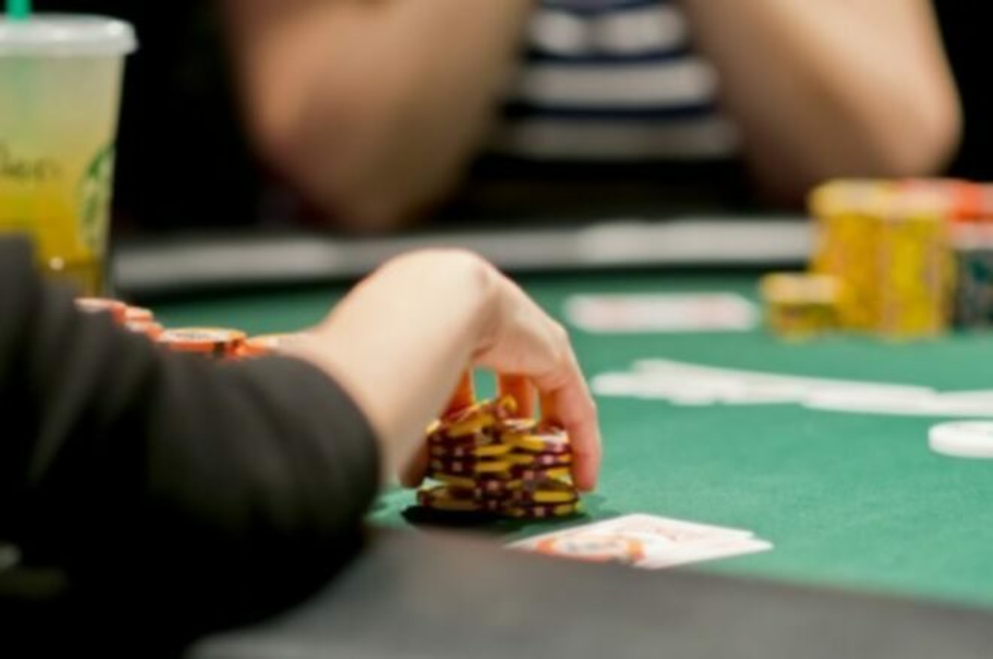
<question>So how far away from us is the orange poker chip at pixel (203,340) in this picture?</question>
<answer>53.9 in.</answer>
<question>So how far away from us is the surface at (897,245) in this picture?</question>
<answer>79.4 in.</answer>
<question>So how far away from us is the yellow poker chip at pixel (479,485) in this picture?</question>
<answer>53.7 in.</answer>
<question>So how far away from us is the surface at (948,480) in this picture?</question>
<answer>57.3 in.</answer>
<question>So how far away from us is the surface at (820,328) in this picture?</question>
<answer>79.5 in.</answer>
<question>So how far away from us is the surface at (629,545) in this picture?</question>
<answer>50.9 in.</answer>
